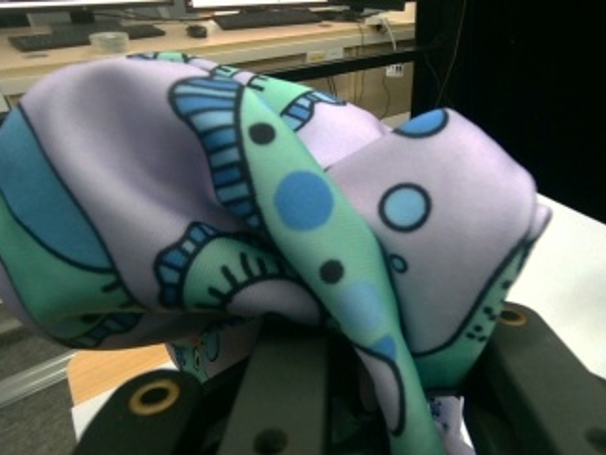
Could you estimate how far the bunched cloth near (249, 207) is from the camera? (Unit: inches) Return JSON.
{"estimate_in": 2.5}
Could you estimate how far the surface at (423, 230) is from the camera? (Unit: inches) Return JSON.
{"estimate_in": 2.5}
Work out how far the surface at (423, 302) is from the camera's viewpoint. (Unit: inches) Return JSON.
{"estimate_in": 2.5}
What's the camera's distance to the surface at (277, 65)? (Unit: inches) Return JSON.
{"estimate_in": 59.0}
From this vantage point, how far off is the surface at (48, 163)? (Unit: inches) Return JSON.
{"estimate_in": 2.7}
